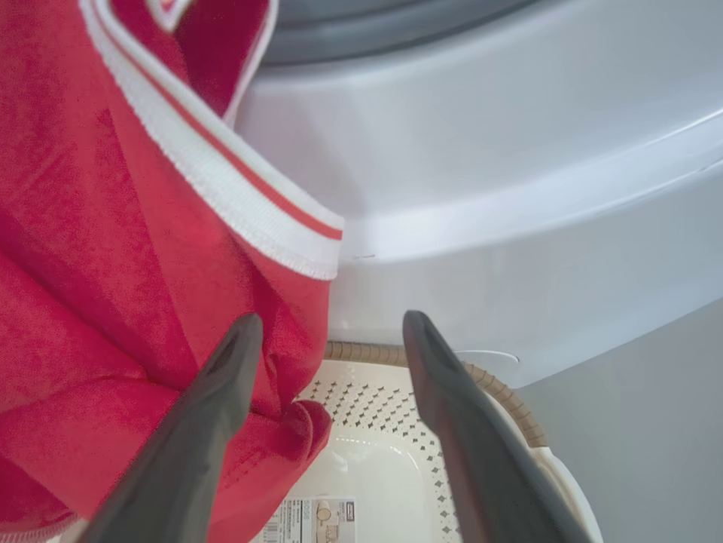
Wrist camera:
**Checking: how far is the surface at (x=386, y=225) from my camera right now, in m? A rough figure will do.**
0.19 m

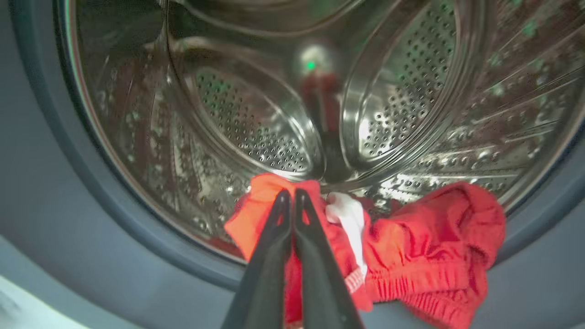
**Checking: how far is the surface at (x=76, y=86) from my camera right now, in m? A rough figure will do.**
0.13 m

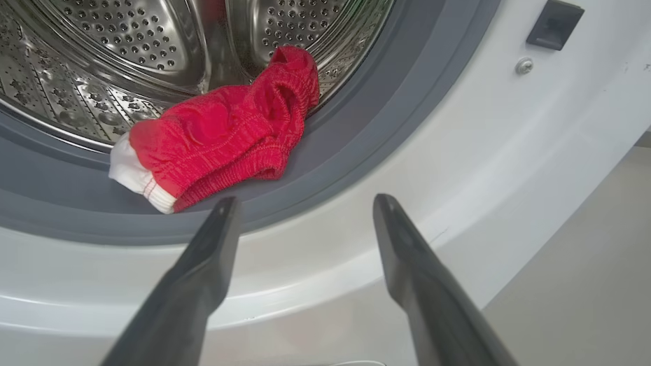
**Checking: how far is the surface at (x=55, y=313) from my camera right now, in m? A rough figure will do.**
0.23 m

